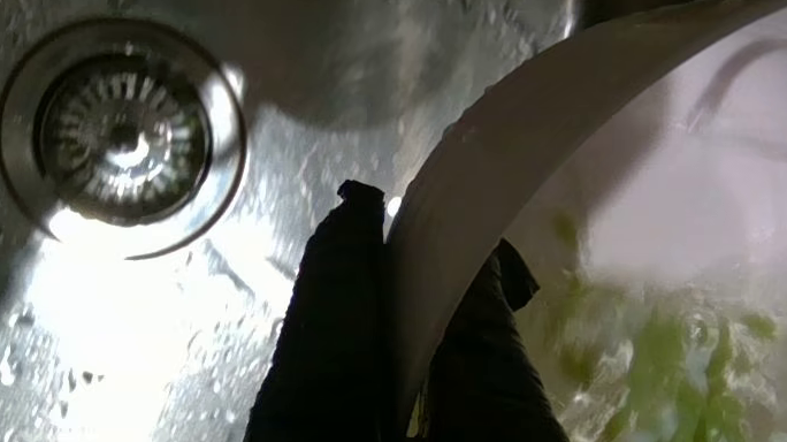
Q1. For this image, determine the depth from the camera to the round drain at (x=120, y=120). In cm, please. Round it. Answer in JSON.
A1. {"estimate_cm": 38}

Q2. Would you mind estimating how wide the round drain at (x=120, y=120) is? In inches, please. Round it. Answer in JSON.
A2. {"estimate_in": 5}

